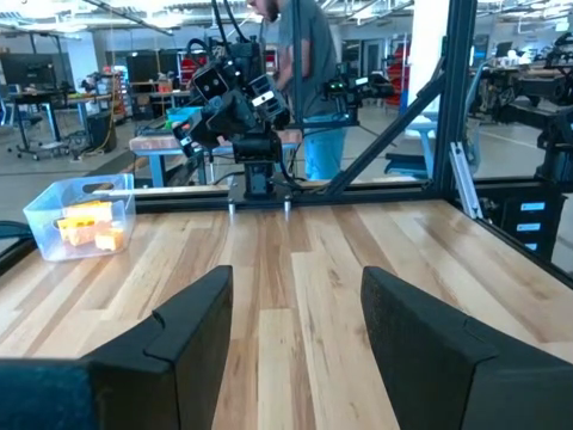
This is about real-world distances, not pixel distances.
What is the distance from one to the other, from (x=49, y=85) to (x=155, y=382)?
5246mm

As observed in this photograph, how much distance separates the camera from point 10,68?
413.7 centimetres

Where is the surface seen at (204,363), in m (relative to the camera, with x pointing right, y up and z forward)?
(-0.015, -0.028, 0.071)

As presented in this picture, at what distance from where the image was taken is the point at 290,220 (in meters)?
0.694

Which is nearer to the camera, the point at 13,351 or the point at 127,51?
the point at 13,351

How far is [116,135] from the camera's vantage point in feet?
14.704

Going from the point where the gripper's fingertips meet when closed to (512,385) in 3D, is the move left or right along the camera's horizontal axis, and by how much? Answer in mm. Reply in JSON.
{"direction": "right", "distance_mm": 26}

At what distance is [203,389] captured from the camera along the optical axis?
0.234ft

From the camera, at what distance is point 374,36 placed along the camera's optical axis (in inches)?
157.76

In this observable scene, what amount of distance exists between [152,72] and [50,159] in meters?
1.860

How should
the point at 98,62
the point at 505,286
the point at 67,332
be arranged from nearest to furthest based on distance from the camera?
the point at 67,332, the point at 505,286, the point at 98,62

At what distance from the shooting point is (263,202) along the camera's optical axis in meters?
0.745

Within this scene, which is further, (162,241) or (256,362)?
(162,241)

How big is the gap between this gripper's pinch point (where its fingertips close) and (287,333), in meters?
0.303

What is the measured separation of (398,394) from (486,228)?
24.46 inches

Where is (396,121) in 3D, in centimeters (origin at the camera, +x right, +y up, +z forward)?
(20.5, 17.4, 73.0)

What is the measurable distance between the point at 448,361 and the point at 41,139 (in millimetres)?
5654

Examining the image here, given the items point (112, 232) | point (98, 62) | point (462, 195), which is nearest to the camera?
point (112, 232)

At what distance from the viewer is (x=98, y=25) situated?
13.508 feet

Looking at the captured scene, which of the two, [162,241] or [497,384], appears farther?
[162,241]

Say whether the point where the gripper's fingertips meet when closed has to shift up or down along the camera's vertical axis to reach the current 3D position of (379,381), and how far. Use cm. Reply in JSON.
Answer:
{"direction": "down", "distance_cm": 12.2}

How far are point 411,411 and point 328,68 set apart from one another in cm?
187.5

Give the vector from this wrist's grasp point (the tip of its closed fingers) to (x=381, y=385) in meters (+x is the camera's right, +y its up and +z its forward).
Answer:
(0.075, -0.123, 0.217)

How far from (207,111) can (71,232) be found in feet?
0.880

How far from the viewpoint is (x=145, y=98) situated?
4.382 m

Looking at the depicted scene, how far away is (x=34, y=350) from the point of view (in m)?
0.374

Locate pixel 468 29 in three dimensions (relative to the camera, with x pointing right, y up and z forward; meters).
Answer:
(0.306, 0.312, 0.662)
